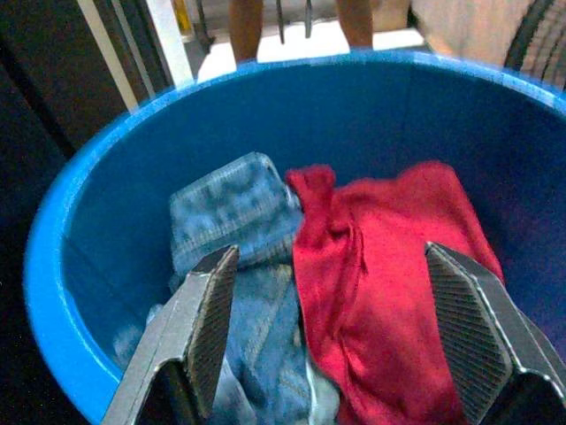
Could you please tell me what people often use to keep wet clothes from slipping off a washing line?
Clothes pegs
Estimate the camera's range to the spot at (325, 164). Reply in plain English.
Its depth is about 33.9 cm.
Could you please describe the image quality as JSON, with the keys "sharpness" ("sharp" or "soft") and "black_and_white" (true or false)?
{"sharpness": "soft", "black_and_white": false}
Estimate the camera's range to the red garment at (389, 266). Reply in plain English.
Roughly 25.2 cm from the viewpoint.
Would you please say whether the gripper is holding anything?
No, the gripper's jaws are open and don't appear to be holding anything.
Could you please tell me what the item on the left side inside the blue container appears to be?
Blue denim-like fabric
